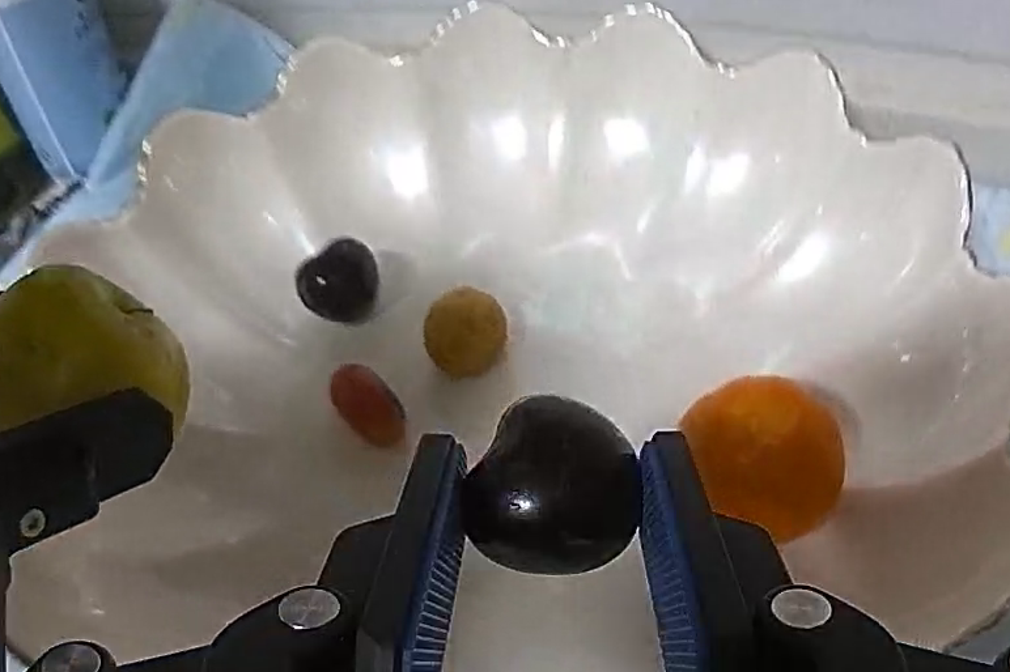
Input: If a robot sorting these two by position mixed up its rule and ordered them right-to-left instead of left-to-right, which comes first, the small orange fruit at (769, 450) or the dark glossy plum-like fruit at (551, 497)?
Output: the small orange fruit
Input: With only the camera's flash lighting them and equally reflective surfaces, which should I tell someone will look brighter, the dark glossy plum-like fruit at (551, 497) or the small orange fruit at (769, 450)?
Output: the dark glossy plum-like fruit
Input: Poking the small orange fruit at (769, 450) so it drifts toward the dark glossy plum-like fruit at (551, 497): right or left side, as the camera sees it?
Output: right
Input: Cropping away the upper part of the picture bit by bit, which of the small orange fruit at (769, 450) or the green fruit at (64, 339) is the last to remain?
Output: the small orange fruit
